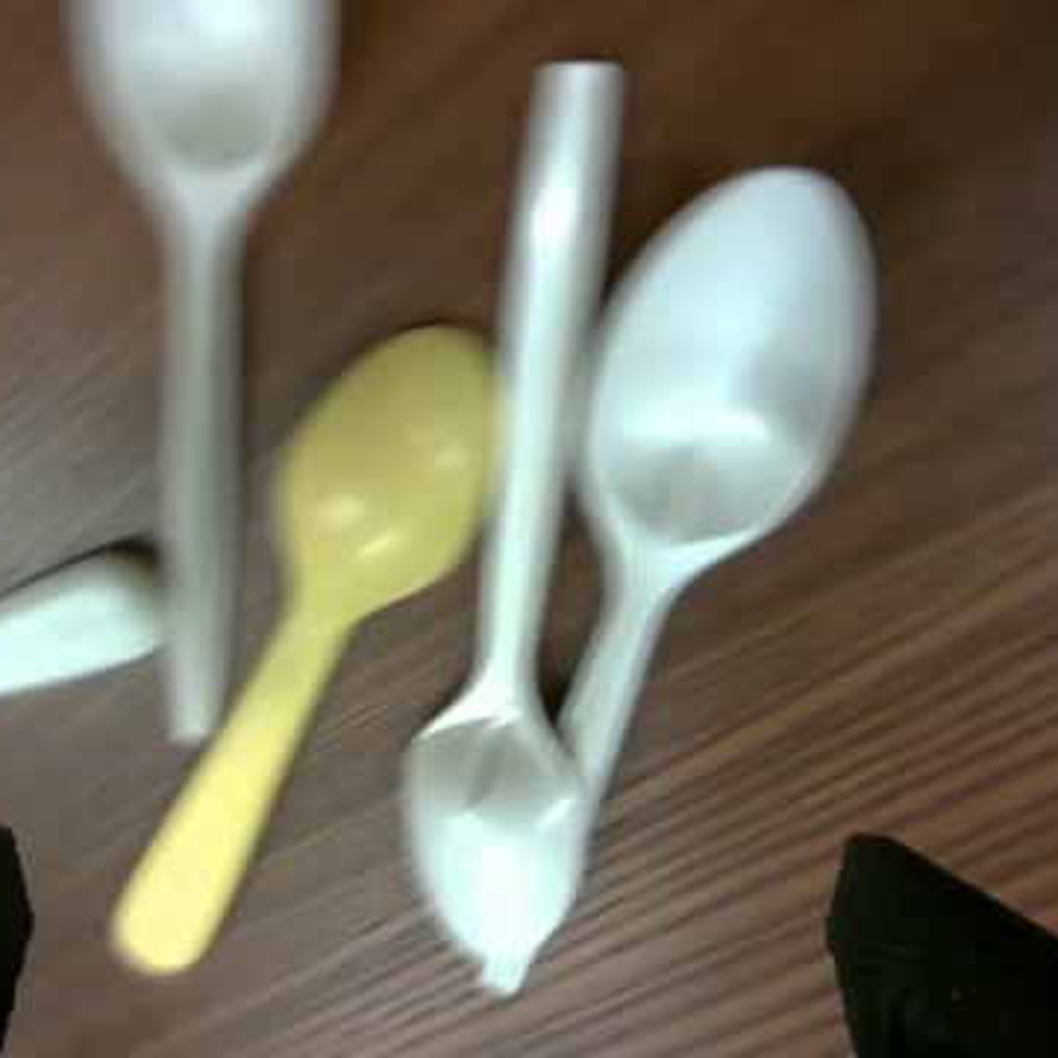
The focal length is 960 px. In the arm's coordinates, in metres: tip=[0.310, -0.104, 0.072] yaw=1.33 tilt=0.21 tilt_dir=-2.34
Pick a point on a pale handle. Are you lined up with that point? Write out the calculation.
Pale handle: pixel (177, 897)
Going straight down, the gripper lands at: (511, 587)
Error right in the picture ≈ -0.070 m
Error up in the picture ≈ -0.079 m
Picture right, in the arm's axes = (cos(yaw), sin(yaw)) = (cos(1.33), sin(1.33)) = (0.238, 0.971)
Picture up, in the arm's axes = (-sin(yaw), cos(yaw)) = (-0.971, 0.238)
Move = error right × picture right + error up × picture up = -0.070 × (0.238, 0.971) + (-0.079) × (-0.971, 0.238) = (0.060, -0.087) m
Target = tip + move = (0.310, -0.104) + (0.060, -0.087) = (0.370, -0.191) m
Distance to move = √(0.060² + (-0.087)²) = 0.106 m
Lined up (within 0.02 m)? 0.106 ≥ 0.02, so no
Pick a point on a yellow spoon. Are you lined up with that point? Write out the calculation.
Yellow spoon: pixel (392, 445)
Going straight down, the gripper lands at: (511, 587)
Error right in the picture ≈ -0.020 m
Error up in the picture ≈ 0.026 m
Picture right, in the arm's axes = (cos(yaw), sin(yaw)) = (cos(1.33), sin(1.33)) = (0.238, 0.971)
Picture up, in the arm's axes = (-sin(yaw), cos(yaw)) = (-0.971, 0.238)
Move = error right × picture right + error up × picture up = -0.020 × (0.238, 0.971) + 0.026 × (-0.971, 0.238) = (-0.030, -0.013) m
Target = tip + move = (0.310, -0.104) + (-0.030, -0.013) = (0.280, -0.117) m
Distance to move = √((-0.030)² + (-0.013)²) = 0.033 m
Lined up (within 0.02 m)? 0.033 ≥ 0.02, so no
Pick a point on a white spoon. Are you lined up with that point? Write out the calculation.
White spoon: pixel (204, 72)
Going straight down, the gripper lands at: (511, 587)
Error right in the picture ≈ -0.050 m
Error up in the picture ≈ 0.083 m
Picture right, in the arm's axes = (cos(yaw), sin(yaw)) = (cos(1.33), sin(1.33)) = (0.238, 0.971)
Picture up, in the arm's axes = (-sin(yaw), cos(yaw)) = (-0.971, 0.238)
Move = error right × picture right + error up × picture up = -0.050 × (0.238, 0.971) + 0.083 × (-0.971, 0.238) = (-0.092, -0.029) m
Target = tip + move = (0.310, -0.104) + (-0.092, -0.029) = (0.218, -0.133) m
Distance to move = √((-0.092)² + (-0.029)²) = 0.096 m
Lined up (within 0.02 m)? 0.096 ≥ 0.02, so no
